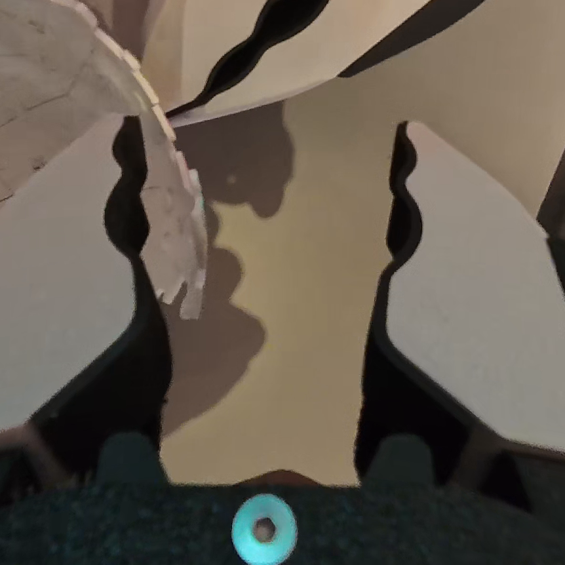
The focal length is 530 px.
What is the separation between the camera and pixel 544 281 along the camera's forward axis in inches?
3.32

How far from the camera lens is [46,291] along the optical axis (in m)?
0.079

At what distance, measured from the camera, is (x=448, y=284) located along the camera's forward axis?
3.28 inches

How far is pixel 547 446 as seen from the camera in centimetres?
6.7

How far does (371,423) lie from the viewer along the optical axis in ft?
0.812

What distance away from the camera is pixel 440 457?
2.94 inches

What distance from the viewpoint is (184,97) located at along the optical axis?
13.7 cm

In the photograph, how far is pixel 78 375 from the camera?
0.070 m
